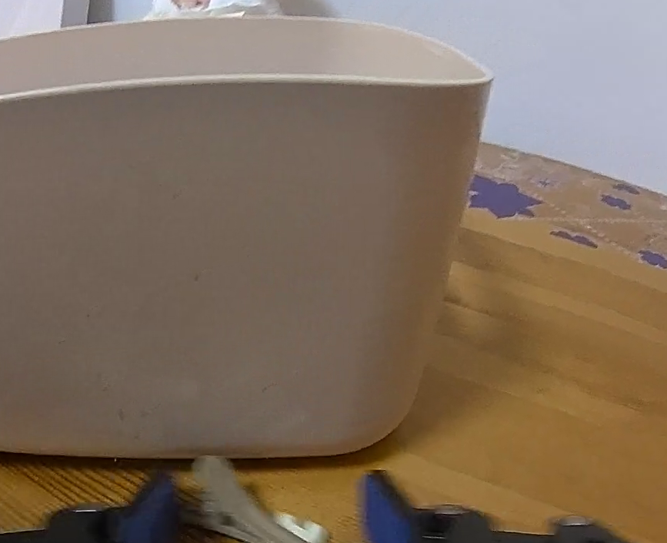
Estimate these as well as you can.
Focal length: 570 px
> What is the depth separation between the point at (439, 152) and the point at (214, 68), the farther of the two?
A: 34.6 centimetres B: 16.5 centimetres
B
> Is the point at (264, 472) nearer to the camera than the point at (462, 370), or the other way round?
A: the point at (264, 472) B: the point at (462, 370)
A
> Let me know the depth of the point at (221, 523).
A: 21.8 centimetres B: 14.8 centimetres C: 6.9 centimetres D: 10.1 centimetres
B
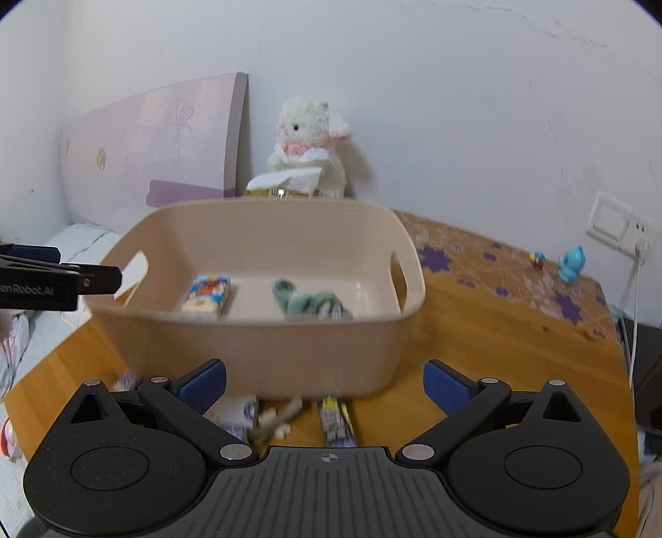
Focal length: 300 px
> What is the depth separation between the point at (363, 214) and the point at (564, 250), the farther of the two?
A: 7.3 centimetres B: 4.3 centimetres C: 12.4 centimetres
C
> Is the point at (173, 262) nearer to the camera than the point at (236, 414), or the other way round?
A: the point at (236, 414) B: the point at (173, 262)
A
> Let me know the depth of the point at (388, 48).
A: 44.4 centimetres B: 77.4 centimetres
A
